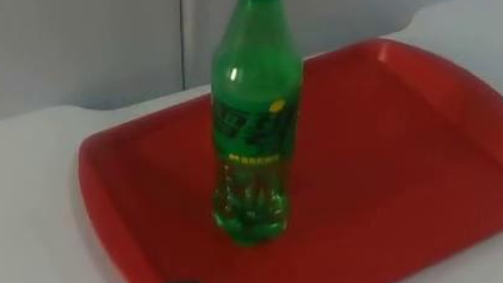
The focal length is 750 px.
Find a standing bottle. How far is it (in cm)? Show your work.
Location: (256, 123)
Edges: (212, 94), (298, 100)
Apparent size = √((298 - 212)² + (100 - 94)²) = 86 px
Real size ≈ 5.8 cm
Depth = focal length · real size / apparent size = 750 · 5.8 / 86 = 50.6 cm
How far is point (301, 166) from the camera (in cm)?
66.2
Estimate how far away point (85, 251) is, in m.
0.590
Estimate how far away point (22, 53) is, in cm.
67.3
